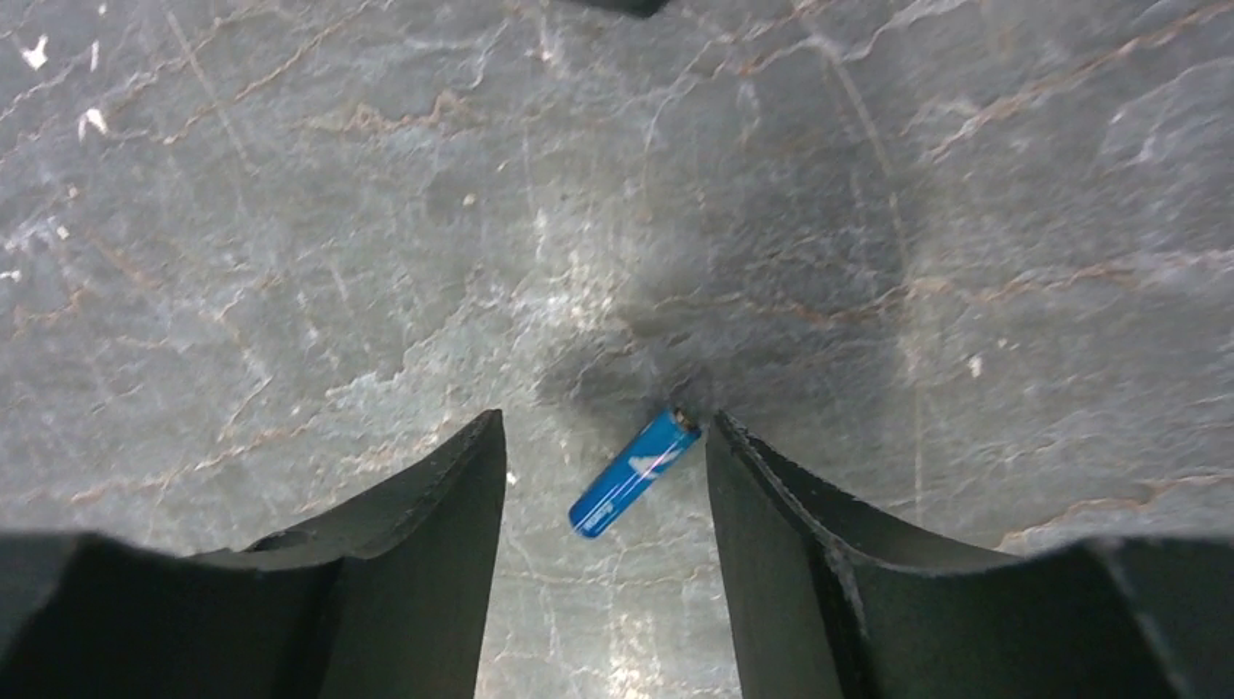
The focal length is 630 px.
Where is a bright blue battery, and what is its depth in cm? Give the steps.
Position in the image: (670, 436)
Edges: (575, 529), (687, 418)
Apparent span = sqrt((687 - 575)^2 + (529 - 418)^2) = 158 px
Real span ≈ 4.0 cm
Depth = focal length * real span / apparent span = 630 * 4.0 / 158 = 15.9 cm
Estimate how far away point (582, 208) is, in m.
0.15
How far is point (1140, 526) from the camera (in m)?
0.13
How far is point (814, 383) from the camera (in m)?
0.14
